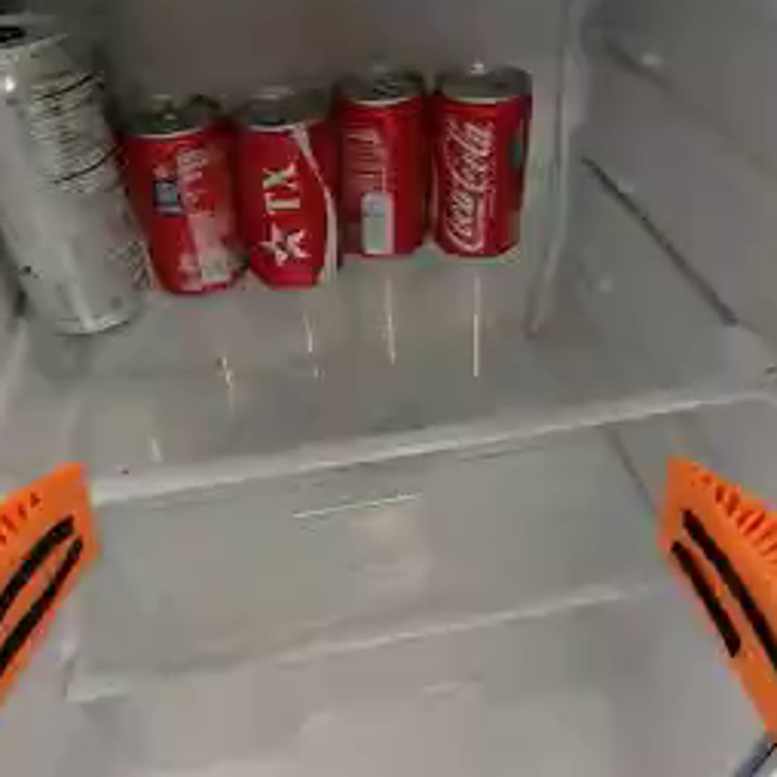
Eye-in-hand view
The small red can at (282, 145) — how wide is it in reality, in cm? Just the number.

5.3

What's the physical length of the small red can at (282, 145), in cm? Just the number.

11.1

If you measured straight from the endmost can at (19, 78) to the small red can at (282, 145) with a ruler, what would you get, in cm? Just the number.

12.4

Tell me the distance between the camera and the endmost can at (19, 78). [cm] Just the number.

32.0

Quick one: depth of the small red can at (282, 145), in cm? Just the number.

37.6

